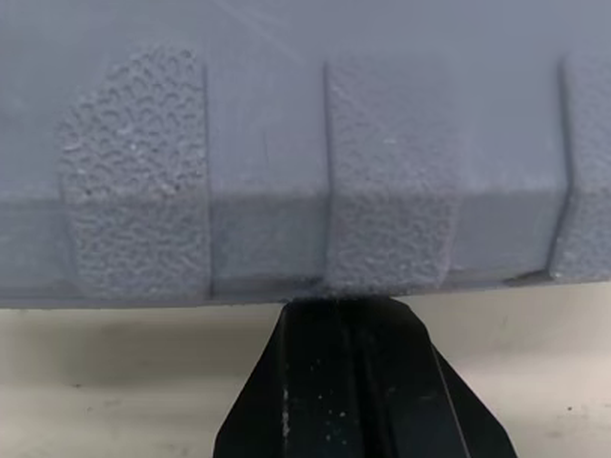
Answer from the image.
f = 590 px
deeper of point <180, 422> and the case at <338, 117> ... Point <180, 422>
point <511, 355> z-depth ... 11 cm
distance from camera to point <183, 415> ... 10 cm
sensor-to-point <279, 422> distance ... 6 cm
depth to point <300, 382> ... 7 cm
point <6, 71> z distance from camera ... 6 cm
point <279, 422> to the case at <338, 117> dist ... 3 cm
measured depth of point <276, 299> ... 7 cm
